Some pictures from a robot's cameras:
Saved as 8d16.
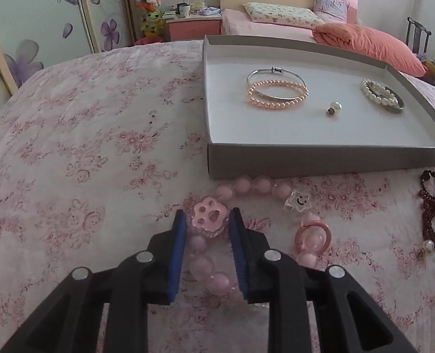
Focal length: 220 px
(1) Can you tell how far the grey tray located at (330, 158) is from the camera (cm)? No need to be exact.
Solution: 13 cm.
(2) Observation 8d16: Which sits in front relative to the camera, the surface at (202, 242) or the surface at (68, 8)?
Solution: The surface at (202, 242).
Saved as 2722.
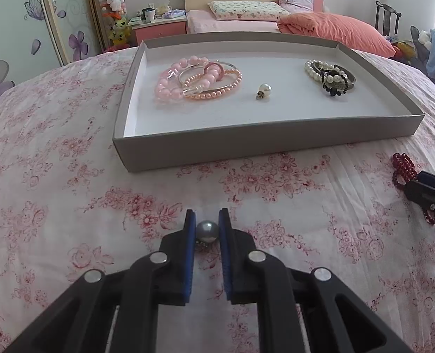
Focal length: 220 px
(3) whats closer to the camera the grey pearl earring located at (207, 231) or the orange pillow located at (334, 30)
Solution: The grey pearl earring.
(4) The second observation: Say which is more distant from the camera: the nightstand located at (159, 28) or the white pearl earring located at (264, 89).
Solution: The nightstand.
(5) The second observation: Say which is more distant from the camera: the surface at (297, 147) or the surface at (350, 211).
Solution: The surface at (297, 147).
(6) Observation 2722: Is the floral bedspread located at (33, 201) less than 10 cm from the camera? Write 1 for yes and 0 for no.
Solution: 0
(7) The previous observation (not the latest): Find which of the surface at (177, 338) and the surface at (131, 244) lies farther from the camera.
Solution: The surface at (131, 244).
